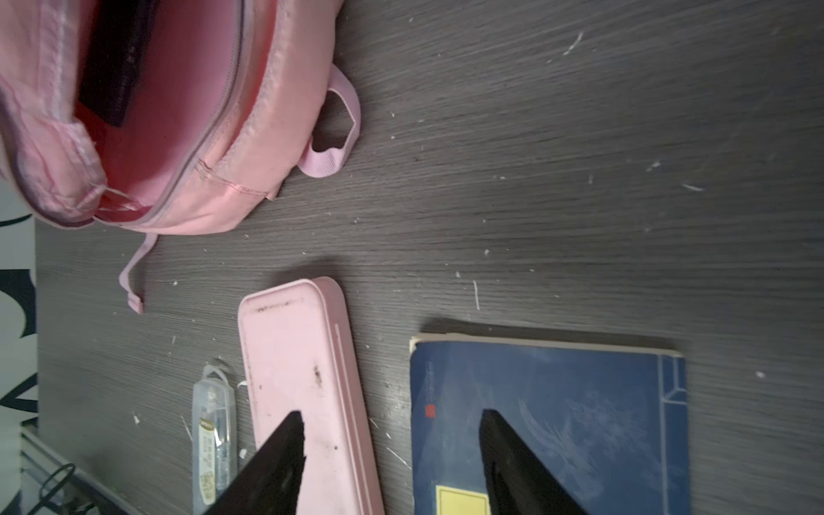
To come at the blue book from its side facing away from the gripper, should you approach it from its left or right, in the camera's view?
Right.

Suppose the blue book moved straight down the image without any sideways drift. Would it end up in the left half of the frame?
No.

